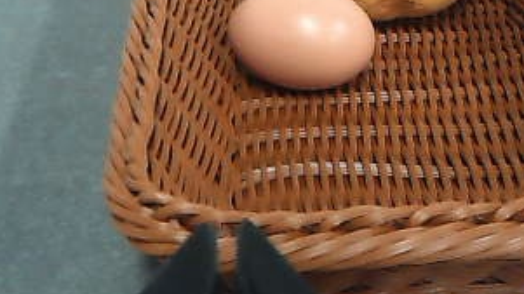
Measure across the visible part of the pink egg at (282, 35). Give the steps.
Real span ≈ 5.9 cm
Opposite edges: (228, 35), (375, 35)
Apparent span = 375 - 228 = 147 px
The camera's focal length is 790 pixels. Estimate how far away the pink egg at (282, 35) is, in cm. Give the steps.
Depth = focal length × real span / apparent span = 790 × 5.9 / 147 = 31.7 cm
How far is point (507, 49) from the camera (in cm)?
34.7
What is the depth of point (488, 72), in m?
0.334
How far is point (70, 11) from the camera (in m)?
0.421
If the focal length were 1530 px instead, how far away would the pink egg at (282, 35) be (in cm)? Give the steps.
Depth = focal length × real span / apparent span = 1530 × 5.9 / 147 = 61.4 cm
